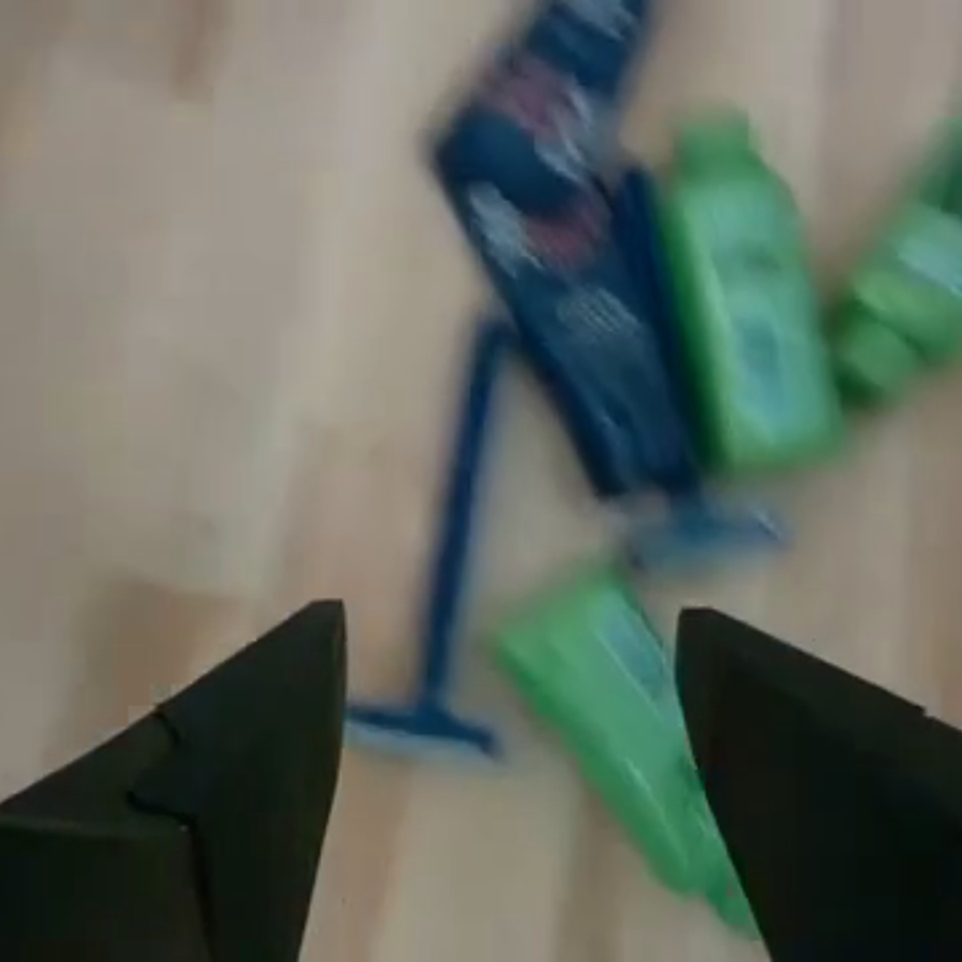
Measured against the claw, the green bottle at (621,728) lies right.
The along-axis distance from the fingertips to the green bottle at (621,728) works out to 76 millimetres.
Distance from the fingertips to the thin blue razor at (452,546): 119 millimetres.
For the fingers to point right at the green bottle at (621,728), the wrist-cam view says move down.
